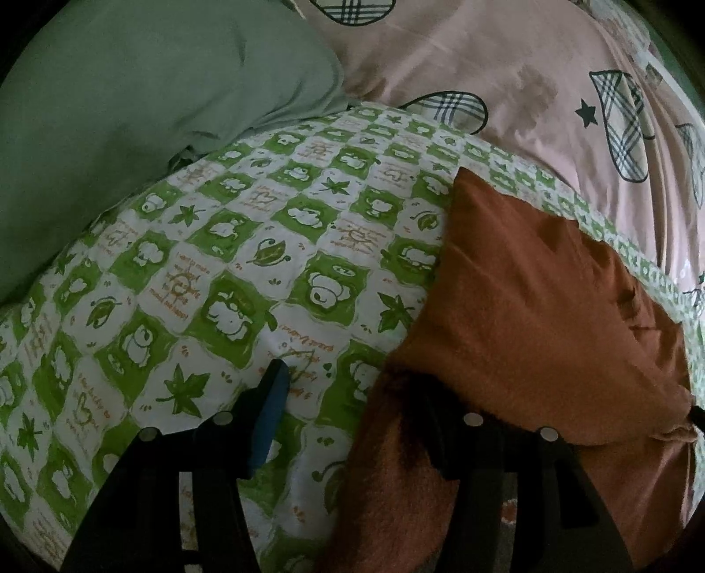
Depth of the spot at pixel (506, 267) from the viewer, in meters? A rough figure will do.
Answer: Close to 0.16 meters.
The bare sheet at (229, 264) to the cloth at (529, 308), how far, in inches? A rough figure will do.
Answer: It's about 7 inches.
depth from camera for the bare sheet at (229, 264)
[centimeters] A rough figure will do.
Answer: About 15 centimeters.
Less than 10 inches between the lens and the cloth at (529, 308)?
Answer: yes
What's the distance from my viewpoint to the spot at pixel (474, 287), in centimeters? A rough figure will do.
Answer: It's roughly 14 centimeters from the lens.
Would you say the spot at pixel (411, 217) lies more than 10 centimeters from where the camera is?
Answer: yes
